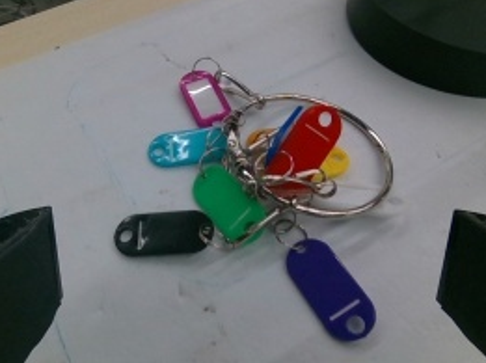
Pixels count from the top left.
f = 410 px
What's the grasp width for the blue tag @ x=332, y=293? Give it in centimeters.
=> 2.1cm
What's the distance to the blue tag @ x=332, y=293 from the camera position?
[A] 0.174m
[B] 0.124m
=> [A] 0.174m
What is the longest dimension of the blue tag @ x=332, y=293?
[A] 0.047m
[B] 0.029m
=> [A] 0.047m
